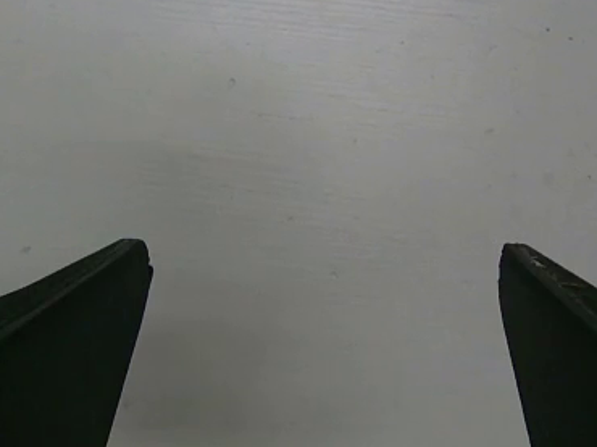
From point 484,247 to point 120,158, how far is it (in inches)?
8.59

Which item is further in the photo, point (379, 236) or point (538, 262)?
point (379, 236)

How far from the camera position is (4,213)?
0.35 meters

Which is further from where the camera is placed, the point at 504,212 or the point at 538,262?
the point at 504,212

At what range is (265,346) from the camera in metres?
0.38

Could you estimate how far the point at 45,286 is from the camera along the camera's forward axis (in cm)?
11.4

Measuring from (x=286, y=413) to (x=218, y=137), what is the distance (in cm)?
17.0

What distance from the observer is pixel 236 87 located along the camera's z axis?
0.35 meters

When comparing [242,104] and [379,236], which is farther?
[379,236]

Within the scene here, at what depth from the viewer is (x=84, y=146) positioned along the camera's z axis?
346 millimetres

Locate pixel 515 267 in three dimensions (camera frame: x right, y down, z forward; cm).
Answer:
(4.7, 0.9, 13.5)

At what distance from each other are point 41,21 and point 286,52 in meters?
0.13

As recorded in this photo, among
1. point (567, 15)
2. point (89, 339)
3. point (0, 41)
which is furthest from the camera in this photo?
point (567, 15)

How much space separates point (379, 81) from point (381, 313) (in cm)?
13.8

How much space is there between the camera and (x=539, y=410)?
11.9cm

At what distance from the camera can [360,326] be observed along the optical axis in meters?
0.38

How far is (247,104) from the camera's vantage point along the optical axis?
35.0 centimetres

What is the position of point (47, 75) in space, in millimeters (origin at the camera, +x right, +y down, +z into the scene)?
(-131, -78, 337)

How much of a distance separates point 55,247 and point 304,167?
0.14 metres

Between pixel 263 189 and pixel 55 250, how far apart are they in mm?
118

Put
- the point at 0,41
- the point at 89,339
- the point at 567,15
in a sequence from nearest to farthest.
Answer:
the point at 89,339, the point at 0,41, the point at 567,15

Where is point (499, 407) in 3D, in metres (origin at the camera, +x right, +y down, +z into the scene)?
(0.129, 0.118, 0.404)

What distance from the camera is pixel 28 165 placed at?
0.35 metres
